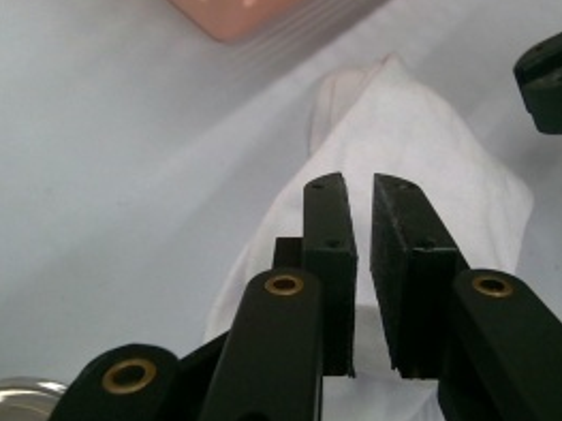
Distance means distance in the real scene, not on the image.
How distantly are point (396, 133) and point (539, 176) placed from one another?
0.10 metres

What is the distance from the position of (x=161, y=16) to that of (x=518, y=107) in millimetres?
175

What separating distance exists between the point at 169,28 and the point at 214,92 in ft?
0.12

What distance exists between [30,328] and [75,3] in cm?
13.2

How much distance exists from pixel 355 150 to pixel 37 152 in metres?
0.11

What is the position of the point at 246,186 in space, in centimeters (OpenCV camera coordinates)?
(-1.3, -0.9, 17.7)

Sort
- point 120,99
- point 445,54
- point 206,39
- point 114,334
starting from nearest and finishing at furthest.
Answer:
point 114,334, point 120,99, point 206,39, point 445,54

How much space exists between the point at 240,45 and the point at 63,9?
72 millimetres

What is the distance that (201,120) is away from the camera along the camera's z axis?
0.606 ft

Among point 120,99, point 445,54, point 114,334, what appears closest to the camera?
point 114,334

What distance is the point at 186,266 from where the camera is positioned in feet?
0.53

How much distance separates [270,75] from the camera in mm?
201

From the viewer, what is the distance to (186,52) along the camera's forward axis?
0.645ft

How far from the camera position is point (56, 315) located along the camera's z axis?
0.477ft

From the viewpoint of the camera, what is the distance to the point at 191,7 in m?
0.20

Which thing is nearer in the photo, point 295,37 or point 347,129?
point 347,129

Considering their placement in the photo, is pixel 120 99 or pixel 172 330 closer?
pixel 172 330

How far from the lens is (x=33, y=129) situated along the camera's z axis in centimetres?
16.9

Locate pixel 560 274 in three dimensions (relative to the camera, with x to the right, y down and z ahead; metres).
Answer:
(0.119, 0.027, 0.189)

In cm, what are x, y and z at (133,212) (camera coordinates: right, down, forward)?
(-5.0, 0.1, 16.4)

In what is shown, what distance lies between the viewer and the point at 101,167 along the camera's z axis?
0.17 m

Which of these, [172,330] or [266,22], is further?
[266,22]

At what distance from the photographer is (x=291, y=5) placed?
0.22 meters
